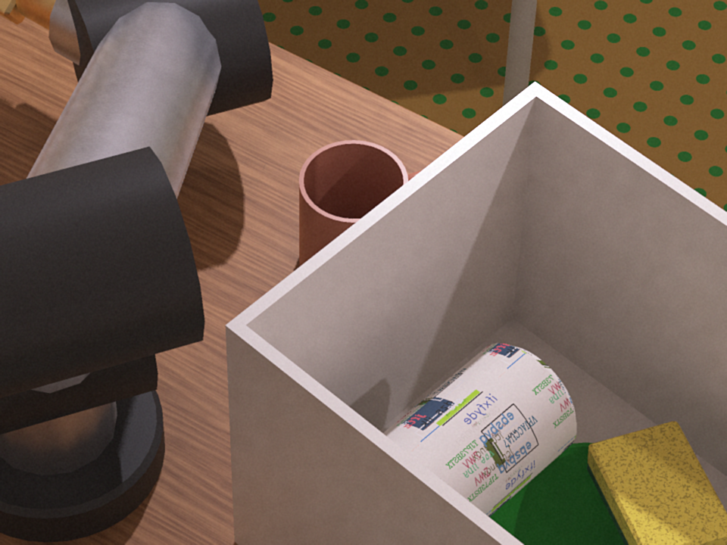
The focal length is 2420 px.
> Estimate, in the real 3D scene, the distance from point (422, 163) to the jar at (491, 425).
approx. 0.35 metres
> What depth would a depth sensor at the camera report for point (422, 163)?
approx. 1.71 metres
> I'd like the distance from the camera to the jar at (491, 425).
approx. 1.41 metres
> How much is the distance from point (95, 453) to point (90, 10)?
approx. 0.30 metres
